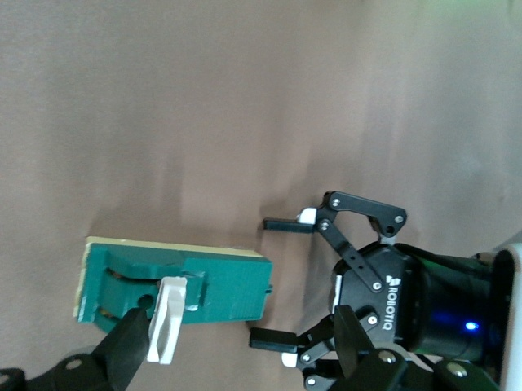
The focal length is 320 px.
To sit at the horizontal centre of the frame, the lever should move right.
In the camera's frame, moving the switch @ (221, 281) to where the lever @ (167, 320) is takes 1 inch to the left, 0 inches down and 2 inches back.
